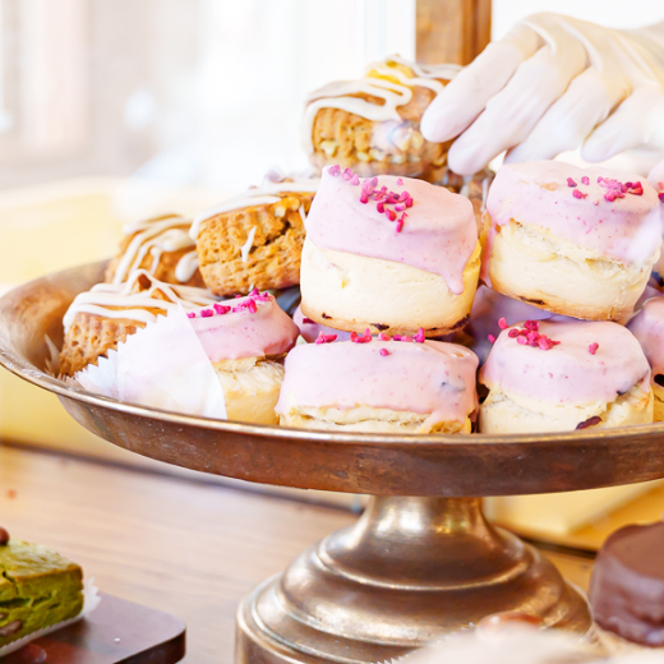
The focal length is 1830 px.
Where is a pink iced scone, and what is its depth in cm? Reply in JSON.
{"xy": [379, 387], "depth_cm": 57.3}
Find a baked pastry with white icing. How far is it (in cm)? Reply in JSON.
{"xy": [379, 120], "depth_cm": 67.4}
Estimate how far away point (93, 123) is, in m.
0.800
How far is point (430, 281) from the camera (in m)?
0.599
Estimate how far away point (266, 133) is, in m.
0.848
